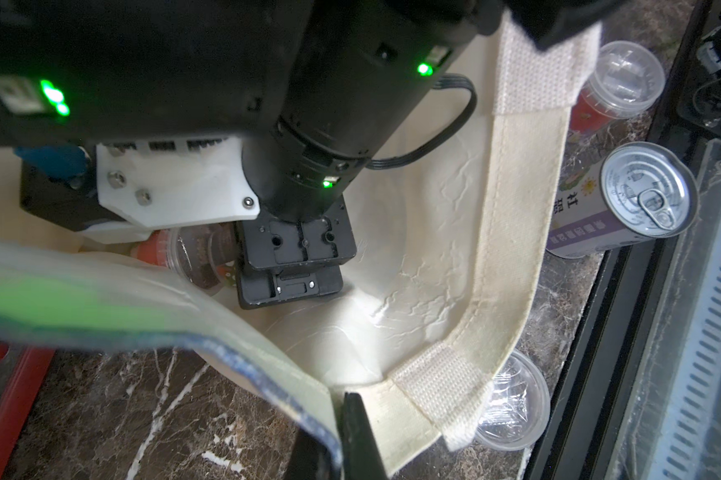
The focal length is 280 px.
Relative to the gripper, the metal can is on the right.
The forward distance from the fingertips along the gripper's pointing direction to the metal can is 5.8 in.
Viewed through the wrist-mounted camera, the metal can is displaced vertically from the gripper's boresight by 0.8 in up.
